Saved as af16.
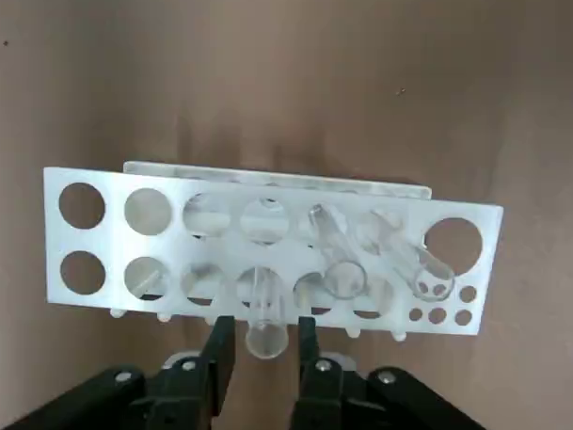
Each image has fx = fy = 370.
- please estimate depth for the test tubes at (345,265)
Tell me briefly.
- The test tubes at (345,265) sits about 17.0 cm away.
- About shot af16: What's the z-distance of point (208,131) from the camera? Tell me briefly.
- That's 26.3 cm.
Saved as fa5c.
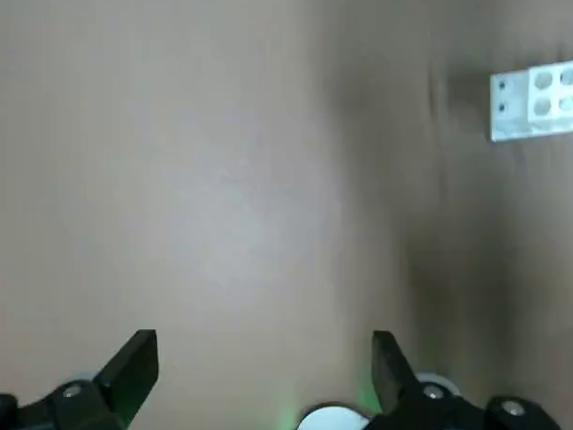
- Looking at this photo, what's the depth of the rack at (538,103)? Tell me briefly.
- The camera is 49.2 cm from the rack at (538,103).
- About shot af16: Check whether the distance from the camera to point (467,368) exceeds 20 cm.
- Yes.
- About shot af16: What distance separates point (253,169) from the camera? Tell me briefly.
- The camera is 26.8 cm from point (253,169).
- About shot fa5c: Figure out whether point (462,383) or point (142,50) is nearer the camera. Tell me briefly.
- Point (142,50) is closest.
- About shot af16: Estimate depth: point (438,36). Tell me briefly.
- 25.1 cm, roughly.
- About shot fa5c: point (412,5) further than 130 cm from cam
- No.
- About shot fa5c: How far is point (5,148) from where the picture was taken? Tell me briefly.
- 59.3 cm or so.
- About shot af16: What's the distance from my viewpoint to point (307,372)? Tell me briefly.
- I'd say 10.5 cm.
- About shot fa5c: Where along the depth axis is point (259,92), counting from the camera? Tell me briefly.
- Point (259,92) sits about 57.1 cm away.
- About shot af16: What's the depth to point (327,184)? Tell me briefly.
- I'd estimate 26.6 cm.
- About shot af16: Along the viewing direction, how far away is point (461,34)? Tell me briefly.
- Looks like 25.0 cm.
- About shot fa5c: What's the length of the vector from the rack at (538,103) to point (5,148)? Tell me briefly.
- approx 81.0 cm
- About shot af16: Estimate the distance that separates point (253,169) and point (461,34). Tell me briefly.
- That's roughly 17.2 cm.
